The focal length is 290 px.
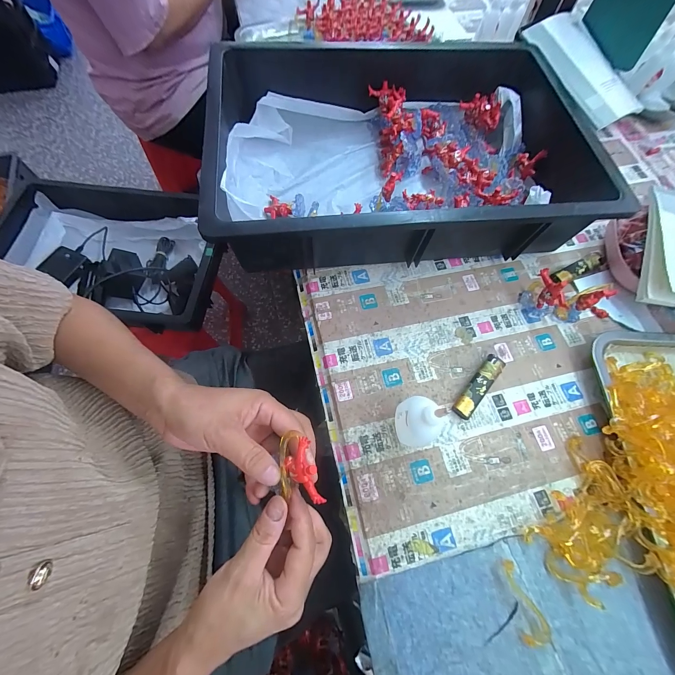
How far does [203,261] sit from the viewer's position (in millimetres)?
582

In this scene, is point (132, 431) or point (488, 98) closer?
point (132, 431)

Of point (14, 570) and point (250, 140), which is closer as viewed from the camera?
point (14, 570)

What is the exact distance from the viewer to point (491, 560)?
25.8 cm

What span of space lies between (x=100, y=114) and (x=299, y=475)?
222.0 cm

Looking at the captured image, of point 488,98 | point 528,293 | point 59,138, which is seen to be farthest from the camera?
point 59,138

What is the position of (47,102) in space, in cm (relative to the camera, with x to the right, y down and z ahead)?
(-158.2, -128.5, 158.4)

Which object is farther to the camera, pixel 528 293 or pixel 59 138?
pixel 59 138

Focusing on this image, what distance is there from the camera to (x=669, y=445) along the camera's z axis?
25.6cm

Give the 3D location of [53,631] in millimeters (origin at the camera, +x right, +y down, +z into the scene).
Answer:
(-182, 188, 186)

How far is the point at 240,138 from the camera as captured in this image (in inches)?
14.60

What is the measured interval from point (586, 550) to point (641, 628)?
75 millimetres

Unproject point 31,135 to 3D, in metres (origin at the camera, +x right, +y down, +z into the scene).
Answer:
(-1.578, -1.041, 1.499)

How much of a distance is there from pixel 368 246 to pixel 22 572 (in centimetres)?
36.1

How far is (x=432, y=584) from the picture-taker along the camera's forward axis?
250 mm

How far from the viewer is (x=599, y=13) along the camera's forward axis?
478 mm

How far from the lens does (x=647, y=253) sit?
1.074 feet

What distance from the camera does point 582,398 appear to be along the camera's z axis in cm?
32.0

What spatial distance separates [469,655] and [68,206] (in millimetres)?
1018

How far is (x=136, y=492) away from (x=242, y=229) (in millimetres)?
246

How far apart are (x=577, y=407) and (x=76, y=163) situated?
7.054 feet

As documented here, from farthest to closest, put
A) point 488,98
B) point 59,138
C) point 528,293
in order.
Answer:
point 59,138
point 488,98
point 528,293

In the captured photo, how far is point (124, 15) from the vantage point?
542mm
